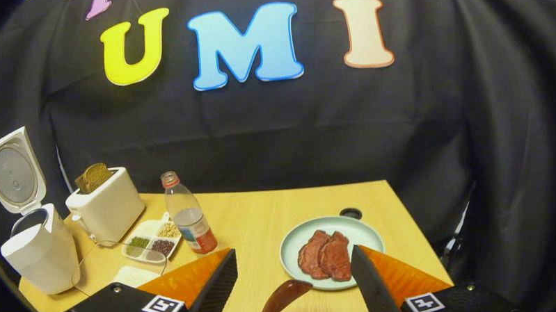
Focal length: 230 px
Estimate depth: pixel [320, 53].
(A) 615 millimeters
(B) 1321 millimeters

(A) 615 millimeters

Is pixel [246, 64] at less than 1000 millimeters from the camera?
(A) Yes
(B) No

(A) Yes

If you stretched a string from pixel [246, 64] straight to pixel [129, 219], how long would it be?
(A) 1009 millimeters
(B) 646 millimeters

(B) 646 millimeters

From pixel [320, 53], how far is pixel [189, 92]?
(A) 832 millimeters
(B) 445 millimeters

(B) 445 millimeters

